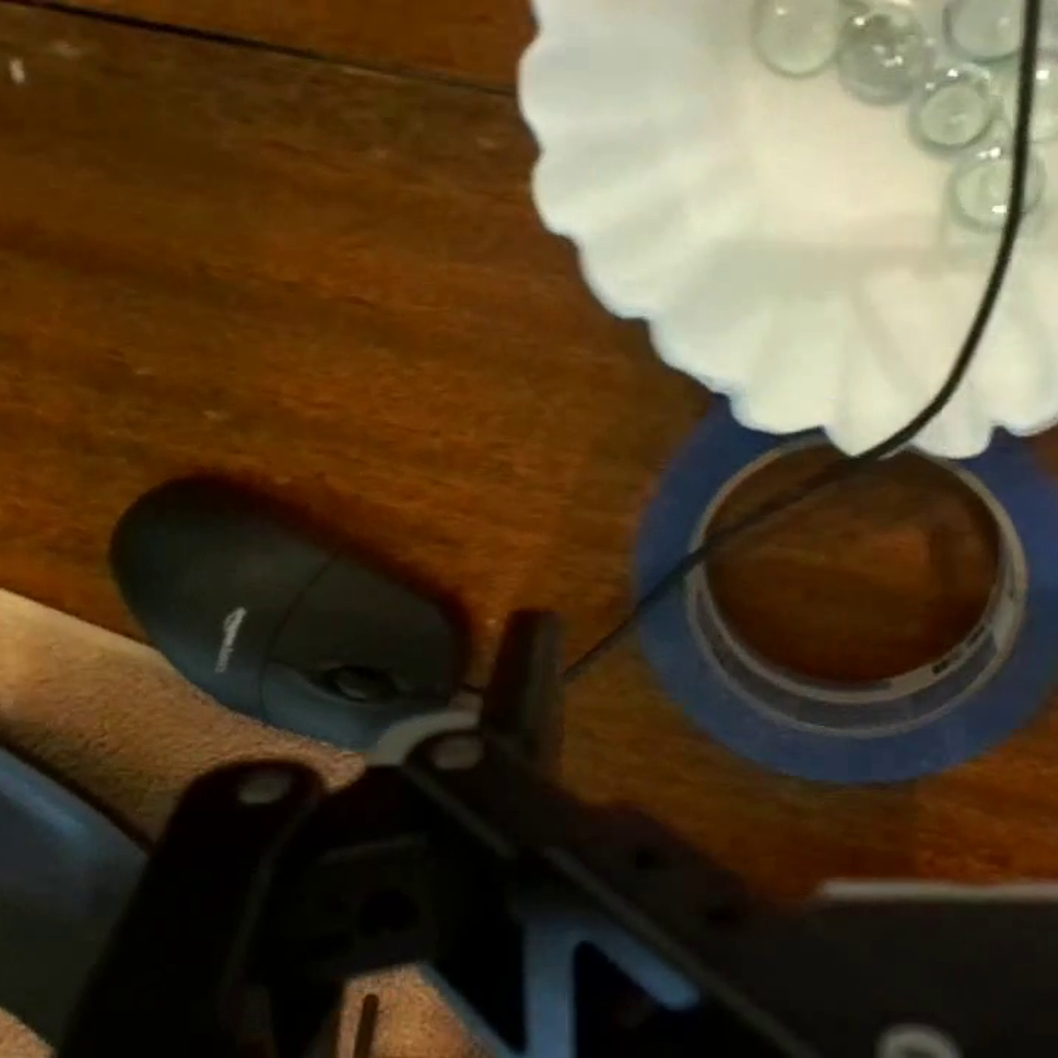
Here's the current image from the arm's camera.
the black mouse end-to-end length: 3.9 inches
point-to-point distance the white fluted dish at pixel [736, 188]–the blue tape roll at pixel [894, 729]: 5.5 inches
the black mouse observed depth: 11.5 inches
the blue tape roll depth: 10.8 inches
